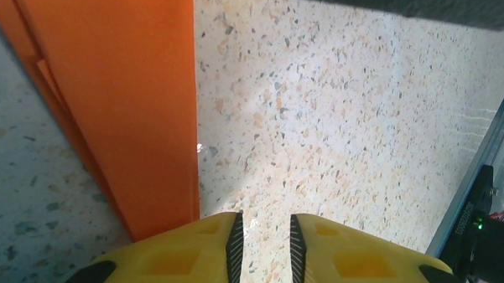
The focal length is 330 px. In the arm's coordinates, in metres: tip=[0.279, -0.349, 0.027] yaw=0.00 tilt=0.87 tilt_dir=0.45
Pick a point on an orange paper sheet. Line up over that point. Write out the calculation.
Orange paper sheet: pixel (96, 20)
Spot straight below the gripper: (228, 209)
Gap right in the picture ≈ -0.038 m
Gap up in the picture ≈ 0.056 m
Picture right, in the arm's axes = (cos(yaw), sin(yaw)) = (cos(0.00), sin(0.00)) = (1.000, 0.000)
Picture up, in the arm's axes = (-sin(yaw), cos(yaw)) = (0.000, 1.000)
Move = gap right * picture right + gap up * picture up = -0.038 * (1.000, 0.000) + 0.056 * (0.000, 1.000) = (-0.038, 0.056) m
Target = tip + move = (0.279, -0.349) + (-0.038, 0.056) = (0.241, -0.293) m
Length of the move = sqrt((-0.038)^2 + 0.056^2) = 0.068 m
Lined up before moving (within 0.02 m)? 0.068 >= 0.02, so no
